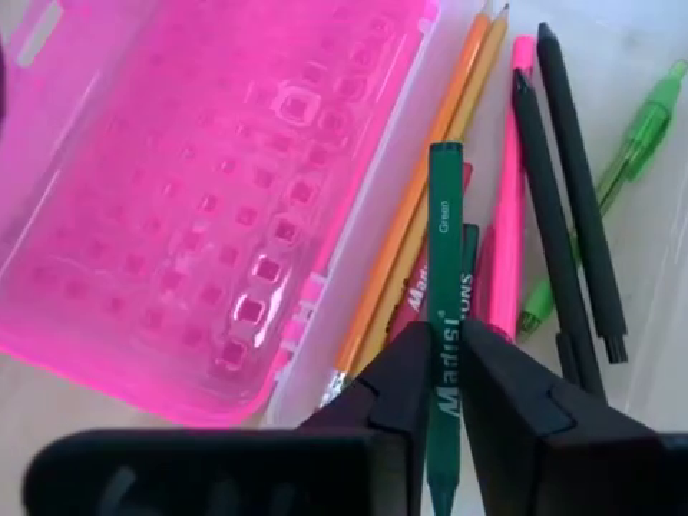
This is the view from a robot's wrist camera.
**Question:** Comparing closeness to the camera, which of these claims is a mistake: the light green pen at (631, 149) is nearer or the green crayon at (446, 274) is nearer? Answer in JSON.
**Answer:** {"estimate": "the light green pen is nearer"}

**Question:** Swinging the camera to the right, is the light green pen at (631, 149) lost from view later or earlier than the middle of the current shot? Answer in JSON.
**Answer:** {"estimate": "later"}

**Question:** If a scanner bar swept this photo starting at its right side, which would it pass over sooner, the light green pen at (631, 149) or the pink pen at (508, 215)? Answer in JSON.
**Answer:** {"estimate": "the light green pen"}

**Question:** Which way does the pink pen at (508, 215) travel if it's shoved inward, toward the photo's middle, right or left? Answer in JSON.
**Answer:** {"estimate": "left"}

